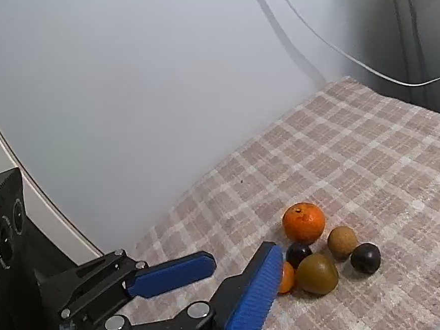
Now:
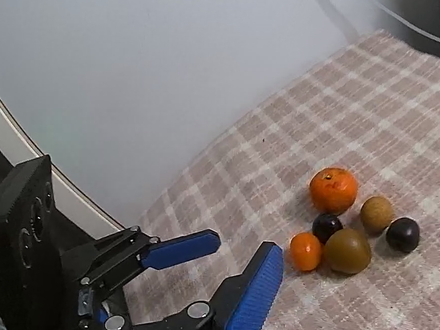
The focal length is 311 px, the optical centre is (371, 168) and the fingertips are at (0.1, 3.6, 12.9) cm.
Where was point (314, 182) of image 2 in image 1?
[286, 216]
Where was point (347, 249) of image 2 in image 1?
[317, 273]
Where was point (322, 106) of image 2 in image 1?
[294, 149]
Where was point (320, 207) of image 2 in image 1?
[292, 238]
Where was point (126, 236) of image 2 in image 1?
[110, 261]
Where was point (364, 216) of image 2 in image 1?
[331, 243]
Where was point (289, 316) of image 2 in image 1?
out of view
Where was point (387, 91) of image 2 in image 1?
[352, 134]
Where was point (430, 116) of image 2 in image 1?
[390, 154]
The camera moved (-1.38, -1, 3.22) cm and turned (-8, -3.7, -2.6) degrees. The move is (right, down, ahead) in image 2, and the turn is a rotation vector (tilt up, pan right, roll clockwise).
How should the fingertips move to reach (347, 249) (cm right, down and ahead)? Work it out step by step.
In image 1: (317, 273)
Lens distortion: small
With the camera's turn undone = (317, 273) rotated by (8, 3.7, 2.6) degrees = (336, 224)
Disparity in y = 224 - 249 = -25 px
Pixels from centre = 224 - 168 = 56 px
Depth = (focal length * move down - pixels from centre * move ahead) / disparity = (311 * (-1) - 56 * 3.22) / (-25) = (-311 - 180.32) / (-25) = -491.32 / (-25) = 19.7 cm
Right of the camera: about -1.6 cm
Down from the camera: about 5.3 cm
Offset = (right, down, depth) - fingertips = (-1.6, 5.3, 19.7) - (0.1, 3.6, 12.9) = (-1.7, 1.7, 6.8) cm
Between the fingers? no
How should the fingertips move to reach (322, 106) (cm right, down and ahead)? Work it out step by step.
In image 1: (294, 149)
Lens distortion: small
With the camera's turn undone = (294, 149) rotated by (8, 3.7, 2.6) degrees = (316, 102)
Disparity in x = 316 - 322 = -6 px, too small to triangulate
Estimated depth: about 34.2 cm
Right of the camera: about -5.5 cm
Down from the camera: about -7.0 cm
Offset = (right, down, depth) - fingertips = (-5.5, -7.0, 34.2) - (0.1, 3.6, 12.9) = (-5.6, -10.6, 21.3) cm
Between the fingers? no
